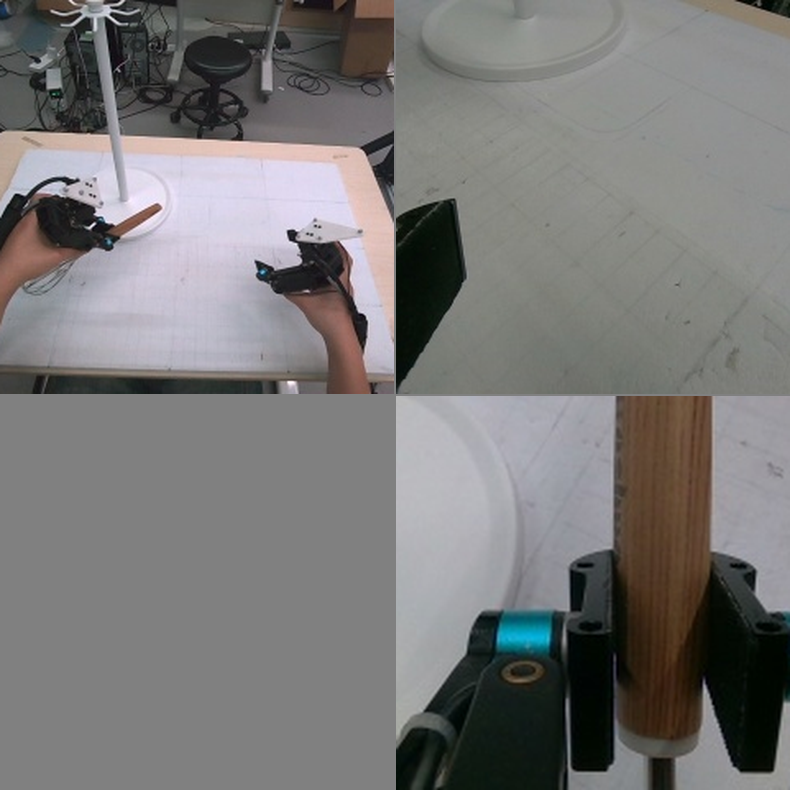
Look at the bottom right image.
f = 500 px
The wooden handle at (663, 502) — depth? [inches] 3.2 in or so.
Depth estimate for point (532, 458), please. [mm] 248 mm, roughly.
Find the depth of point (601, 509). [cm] Maybe 23.8 cm.
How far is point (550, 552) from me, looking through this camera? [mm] Point (550, 552) sits about 232 mm away.
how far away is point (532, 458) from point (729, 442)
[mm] It comes to 100 mm.
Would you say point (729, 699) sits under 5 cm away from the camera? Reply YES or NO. NO
